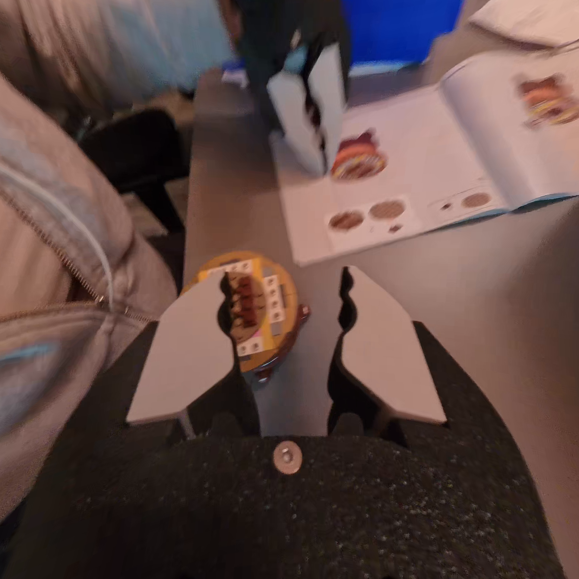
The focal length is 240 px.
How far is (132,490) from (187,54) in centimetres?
36.2

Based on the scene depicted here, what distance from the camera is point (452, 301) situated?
20.0cm

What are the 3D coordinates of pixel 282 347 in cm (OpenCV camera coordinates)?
(-0.4, 3.6, 15.0)

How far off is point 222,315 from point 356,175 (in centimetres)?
22.8

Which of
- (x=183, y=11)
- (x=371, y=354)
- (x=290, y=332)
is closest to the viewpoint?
(x=371, y=354)

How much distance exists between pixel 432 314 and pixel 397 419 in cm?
16.7

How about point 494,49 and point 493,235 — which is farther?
point 494,49

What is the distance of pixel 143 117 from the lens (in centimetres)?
36.3

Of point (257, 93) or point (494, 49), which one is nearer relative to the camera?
point (257, 93)

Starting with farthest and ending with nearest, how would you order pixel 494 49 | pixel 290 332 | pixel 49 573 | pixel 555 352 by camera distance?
pixel 494 49, pixel 555 352, pixel 290 332, pixel 49 573

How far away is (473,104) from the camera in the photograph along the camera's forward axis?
257 mm

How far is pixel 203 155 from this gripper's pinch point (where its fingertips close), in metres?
0.247

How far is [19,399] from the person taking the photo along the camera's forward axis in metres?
0.154

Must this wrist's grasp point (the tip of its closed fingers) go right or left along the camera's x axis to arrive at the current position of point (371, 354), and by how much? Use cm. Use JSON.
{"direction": "right", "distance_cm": 2.7}

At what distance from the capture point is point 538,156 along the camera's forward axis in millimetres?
228

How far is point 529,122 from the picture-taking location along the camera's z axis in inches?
9.50

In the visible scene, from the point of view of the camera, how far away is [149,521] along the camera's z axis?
1.62 inches

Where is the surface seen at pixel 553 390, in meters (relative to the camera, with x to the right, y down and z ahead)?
(0.185, 0.071, 0.170)

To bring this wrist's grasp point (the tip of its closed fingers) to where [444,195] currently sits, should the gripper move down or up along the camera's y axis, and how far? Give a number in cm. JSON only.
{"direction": "up", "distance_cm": 7.9}

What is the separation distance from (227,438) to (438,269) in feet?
0.717

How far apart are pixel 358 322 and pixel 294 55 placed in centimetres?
24.6

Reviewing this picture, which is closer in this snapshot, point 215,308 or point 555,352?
point 215,308

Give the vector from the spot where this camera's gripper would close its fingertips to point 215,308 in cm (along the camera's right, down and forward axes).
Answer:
(-2.7, 1.8, -4.8)

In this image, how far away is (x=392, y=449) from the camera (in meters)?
0.051

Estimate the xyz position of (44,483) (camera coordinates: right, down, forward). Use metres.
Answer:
(-0.049, 0.039, 0.049)

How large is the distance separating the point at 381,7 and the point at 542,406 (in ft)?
1.255

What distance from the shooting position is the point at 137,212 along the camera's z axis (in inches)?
49.91
